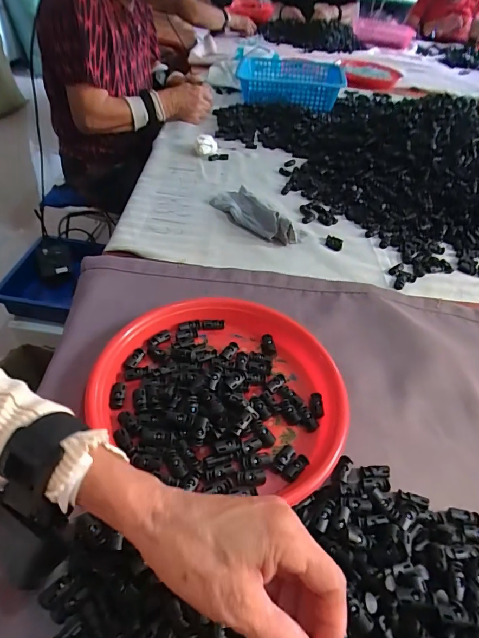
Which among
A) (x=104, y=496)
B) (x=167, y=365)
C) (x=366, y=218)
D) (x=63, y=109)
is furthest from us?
(x=63, y=109)

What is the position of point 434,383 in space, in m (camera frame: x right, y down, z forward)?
(0.226, 0.075, 0.462)

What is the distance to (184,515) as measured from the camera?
0.215 m

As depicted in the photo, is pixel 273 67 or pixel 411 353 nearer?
pixel 411 353

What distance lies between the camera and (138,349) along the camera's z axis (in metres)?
0.452

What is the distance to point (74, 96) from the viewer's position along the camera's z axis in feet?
2.867

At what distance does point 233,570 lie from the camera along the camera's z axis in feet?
0.654

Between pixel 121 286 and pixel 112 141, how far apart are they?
1.988 feet

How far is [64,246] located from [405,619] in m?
0.981

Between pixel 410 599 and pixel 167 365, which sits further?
pixel 167 365

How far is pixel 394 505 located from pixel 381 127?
30.17 inches

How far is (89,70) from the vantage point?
84.4 cm

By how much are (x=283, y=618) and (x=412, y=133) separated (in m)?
0.866

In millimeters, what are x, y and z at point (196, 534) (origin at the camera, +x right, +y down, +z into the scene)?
(-22, 111, 206)

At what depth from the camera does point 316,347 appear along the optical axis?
0.455 metres

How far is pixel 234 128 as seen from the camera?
0.991 metres

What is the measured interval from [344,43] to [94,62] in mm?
1466

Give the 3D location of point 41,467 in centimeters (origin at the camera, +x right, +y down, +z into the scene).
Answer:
(-11.3, 8.5, 22.9)

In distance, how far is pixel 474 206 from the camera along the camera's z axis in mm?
724

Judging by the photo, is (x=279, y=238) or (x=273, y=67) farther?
(x=273, y=67)

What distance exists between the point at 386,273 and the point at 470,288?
133 mm

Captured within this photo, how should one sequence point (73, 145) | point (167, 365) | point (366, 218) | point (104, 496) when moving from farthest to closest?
point (73, 145)
point (366, 218)
point (167, 365)
point (104, 496)

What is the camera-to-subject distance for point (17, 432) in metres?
0.239
